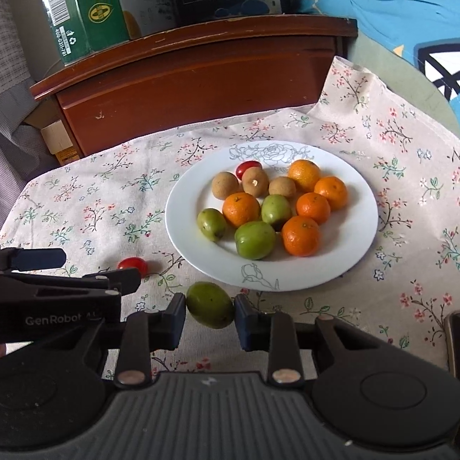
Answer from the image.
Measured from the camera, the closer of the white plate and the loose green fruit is the loose green fruit.
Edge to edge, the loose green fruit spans three centimetres.
